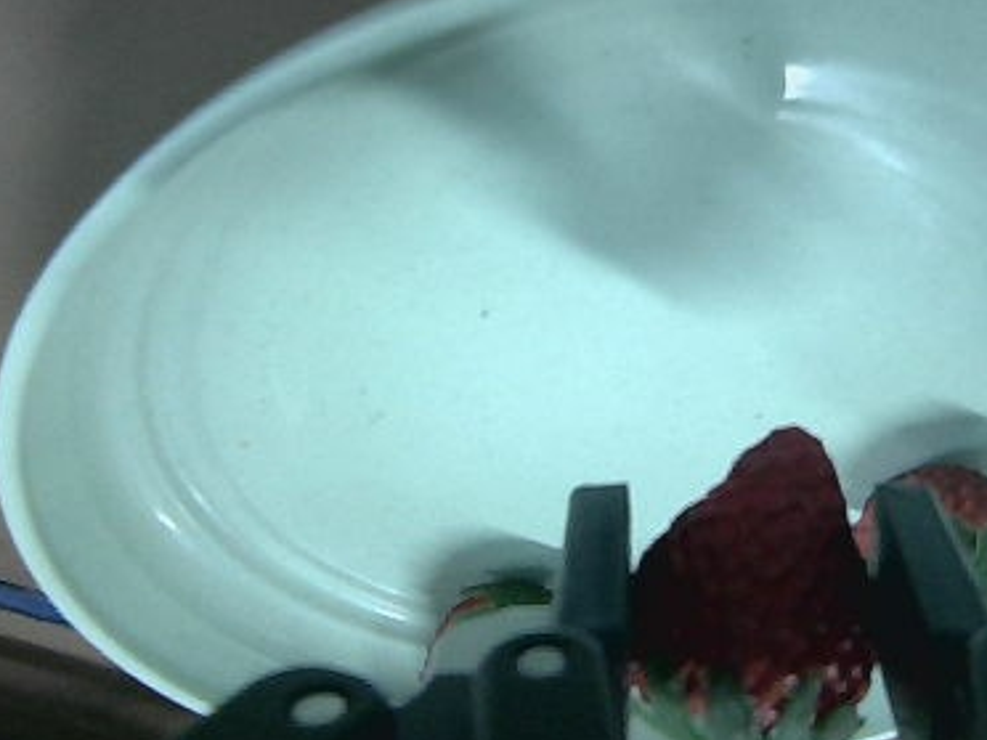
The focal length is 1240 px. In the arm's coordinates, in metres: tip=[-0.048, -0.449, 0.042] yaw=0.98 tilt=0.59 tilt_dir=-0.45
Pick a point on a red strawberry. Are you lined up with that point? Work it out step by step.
Red strawberry: at (749, 651)
Where the gripper would land: (722, 322)
Error right in the image ≈ -0.004 m
Error up in the image ≈ 0.017 m (measured parallel to the ground, though from here the point appears below the landing spot)
Image right, in the arm's axes = (cos(yaw), sin(yaw)) = (cos(0.98), sin(0.98)) = (0.557, 0.830)
Image up, in the arm's axes = (-sin(yaw), cos(yaw)) = (-0.830, 0.557)
Move = error right × image right + error up × image up = -0.004 × (0.557, 0.830) + 0.017 × (-0.830, 0.557) = (-0.016, 0.006) m
New position = tip + move = (-0.048, -0.449) + (-0.016, 0.006) = (-0.064, -0.443) m
Length of the move = √((-0.016)² + 0.006²) = 0.017 m
Lined up (within 0.02 m)? 0.017 < 0.02, so yes
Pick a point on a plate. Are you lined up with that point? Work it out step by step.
Plate: at (608, 208)
Where the gripper would land: (722, 322)
Error right in the image ≈ -0.016 m
Error up in the image ≈ 0.027 m
Image right, in the arm's axes = (cos(yaw), sin(yaw)) = (cos(0.98), sin(0.98)) = (0.557, 0.830)
Image up, in the arm's axes = (-sin(yaw), cos(yaw)) = (-0.830, 0.557)
Move = error right × image right + error up × image up = -0.016 × (0.557, 0.830) + 0.027 × (-0.830, 0.557) = (-0.031, 0.002) m
New position = tip + move = (-0.048, -0.449) + (-0.031, 0.002) = (-0.079, -0.447) m
Length of the move = √((-0.031)² + 0.002²) = 0.031 m
Lined up (within 0.02 m)? 0.031 ≥ 0.02, so no
